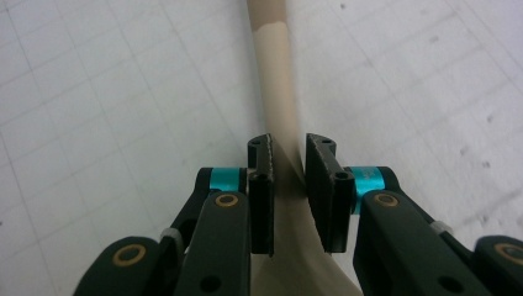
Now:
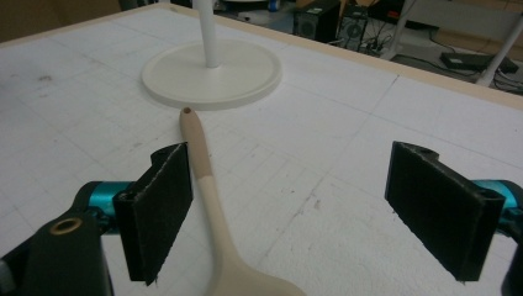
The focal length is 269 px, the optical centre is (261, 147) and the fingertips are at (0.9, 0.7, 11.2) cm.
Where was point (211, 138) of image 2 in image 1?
out of view
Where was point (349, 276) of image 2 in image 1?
out of view
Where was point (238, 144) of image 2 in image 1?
[411, 0]
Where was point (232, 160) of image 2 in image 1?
[382, 40]
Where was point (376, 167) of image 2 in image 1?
out of view
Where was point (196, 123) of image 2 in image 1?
out of view
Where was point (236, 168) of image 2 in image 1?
[384, 60]
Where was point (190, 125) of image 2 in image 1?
out of view
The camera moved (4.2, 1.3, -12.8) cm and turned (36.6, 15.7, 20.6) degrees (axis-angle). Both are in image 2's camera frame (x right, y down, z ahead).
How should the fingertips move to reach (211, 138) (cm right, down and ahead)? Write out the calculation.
Match in image 1: out of view, so can't triangulate
Estimated depth ≈ 29.9 cm
Right of the camera = (x - centre x) * depth / focal length = (211 - 261) * 29.9 / 269 = -5.6 cm
Down from the camera = (y - centre y) * depth / focal length = (138 - 147) * 29.9 / 269 = -1.0 cm
Offset = (right, down, depth) - fingertips = (-5.6, -1.0, 29.9) - (0.9, 0.7, 11.2) = (-6.5, -1.7, 18.7) cm
Between the fingers? no
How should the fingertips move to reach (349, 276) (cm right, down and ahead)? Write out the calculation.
Match in image 1: out of view, so can't triangulate
Estimated depth ≈ 19.0 cm
Right of the camera = (x - centre x) * depth / focal length = (349 - 261) * 19.0 / 269 = 6.2 cm
Down from the camera = (y - centre y) * depth / focal length = (276 - 147) * 19.0 / 269 = 9.1 cm
Offset = (right, down, depth) - fingertips = (6.2, 9.1, 19.0) - (0.9, 0.7, 11.2) = (5.3, 8.4, 7.8) cm
Between the fingers? no
